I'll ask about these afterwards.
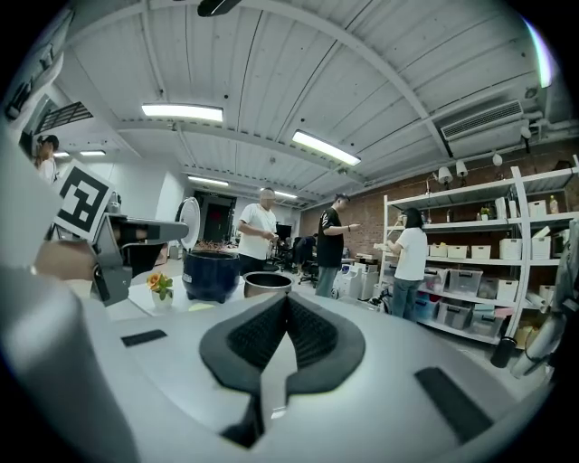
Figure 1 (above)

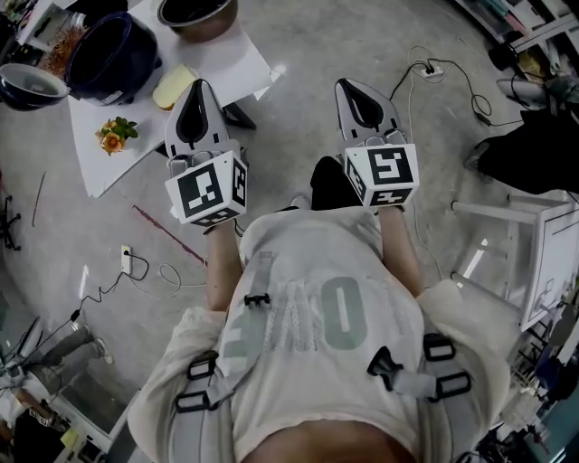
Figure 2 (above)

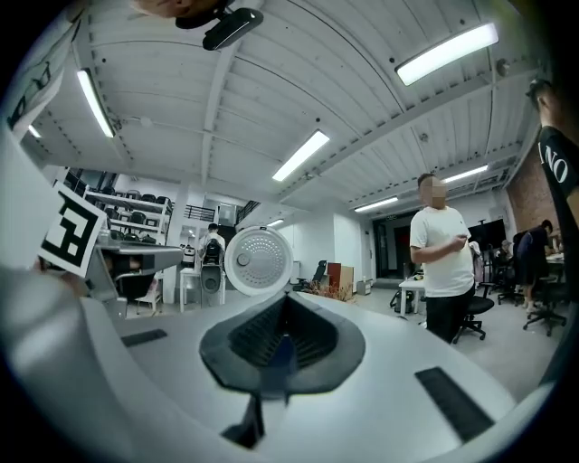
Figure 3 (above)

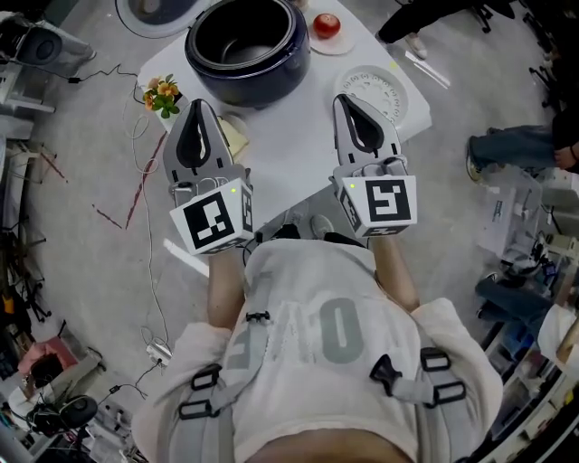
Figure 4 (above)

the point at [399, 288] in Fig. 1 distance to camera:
119 cm.
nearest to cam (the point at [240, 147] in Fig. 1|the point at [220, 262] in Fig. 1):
The point at [220, 262] in Fig. 1.
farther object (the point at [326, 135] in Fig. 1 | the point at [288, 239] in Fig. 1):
The point at [288, 239] in Fig. 1.
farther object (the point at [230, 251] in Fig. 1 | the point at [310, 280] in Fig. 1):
The point at [310, 280] in Fig. 1.
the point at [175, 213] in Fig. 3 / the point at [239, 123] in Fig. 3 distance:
228 cm.
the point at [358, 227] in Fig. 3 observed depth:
426 cm.
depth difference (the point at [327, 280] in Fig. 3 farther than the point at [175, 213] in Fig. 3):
75 cm.
